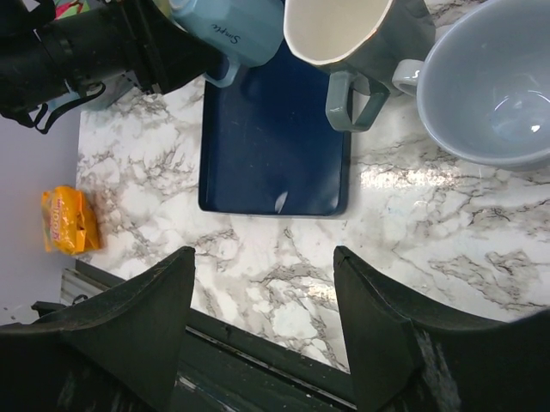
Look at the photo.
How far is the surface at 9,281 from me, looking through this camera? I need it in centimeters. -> 71.4 cm
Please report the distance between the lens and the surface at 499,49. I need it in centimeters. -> 18.7 cm
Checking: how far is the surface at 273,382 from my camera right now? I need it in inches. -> 14.7 in
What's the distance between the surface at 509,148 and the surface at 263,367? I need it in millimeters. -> 325 mm
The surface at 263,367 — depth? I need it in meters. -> 0.385 m
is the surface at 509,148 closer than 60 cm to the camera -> Yep
